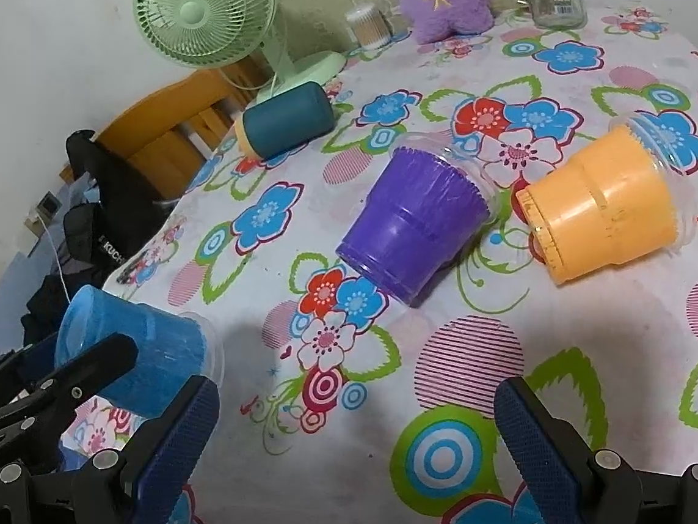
need width of the purple cup seen at [424, 208]
Measure in millimetres. Approximately 78 mm.
Which sits closer to the camera, the purple cup seen at [424, 208] or the orange cup seen at [618, 202], in this frame? The orange cup.
How far into the scene is the blue cup seen at [176, 349], counting from the camera in millimetres? Approximately 178 mm.
